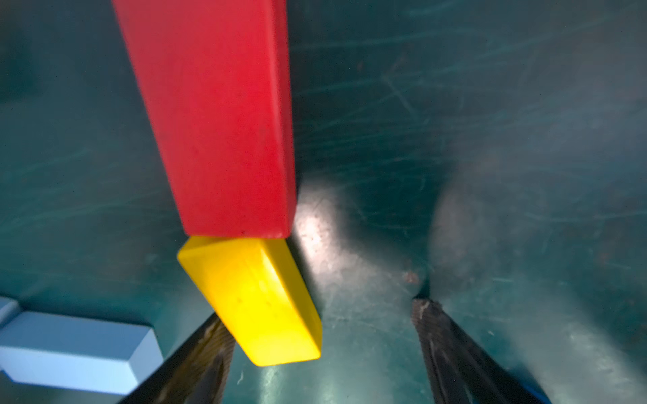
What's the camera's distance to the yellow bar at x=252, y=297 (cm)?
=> about 7.4 centimetres
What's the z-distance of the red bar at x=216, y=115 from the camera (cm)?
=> about 4.9 centimetres
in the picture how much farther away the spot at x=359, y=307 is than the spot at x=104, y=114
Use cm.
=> about 3.1 centimetres
